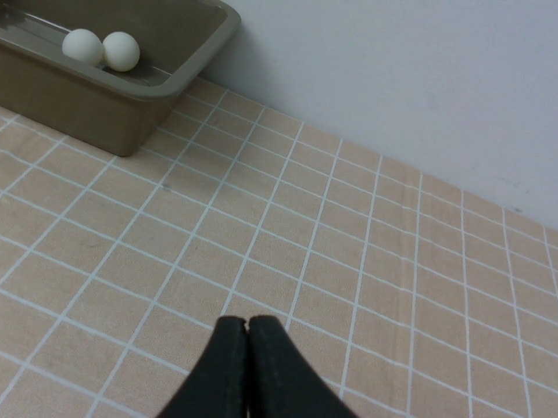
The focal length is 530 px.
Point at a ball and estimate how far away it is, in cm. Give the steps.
Position in the image: (121, 45)
Edges: (119, 32), (123, 70)
Size in pixels = sqrt((123 - 119)^2 + (70 - 32)^2) = 38 px
Physical size ≈ 4.0 cm
Distance = focal length * physical size / size in pixels = 530 * 4.0 / 38 = 55.8 cm
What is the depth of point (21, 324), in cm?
33.9
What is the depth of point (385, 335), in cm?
41.7
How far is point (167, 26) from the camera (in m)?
0.58
